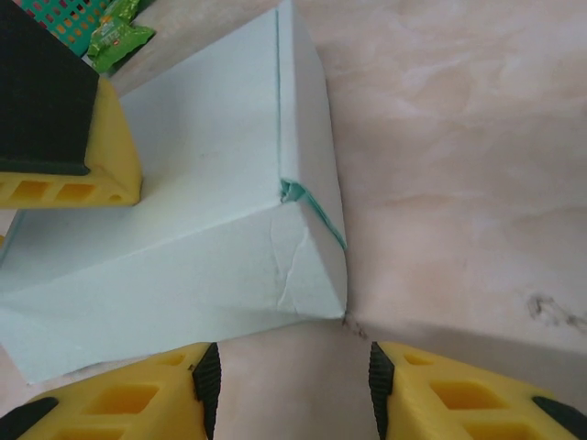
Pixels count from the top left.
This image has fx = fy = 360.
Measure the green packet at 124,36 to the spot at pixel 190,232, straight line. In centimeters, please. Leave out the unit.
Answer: 32.7
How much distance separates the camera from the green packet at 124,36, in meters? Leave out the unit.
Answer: 0.341
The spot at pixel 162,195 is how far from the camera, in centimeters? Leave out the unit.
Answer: 11.9
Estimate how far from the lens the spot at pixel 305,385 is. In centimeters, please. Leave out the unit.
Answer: 11.0
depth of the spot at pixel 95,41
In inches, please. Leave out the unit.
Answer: 13.8
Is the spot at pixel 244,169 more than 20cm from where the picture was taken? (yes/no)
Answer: No.
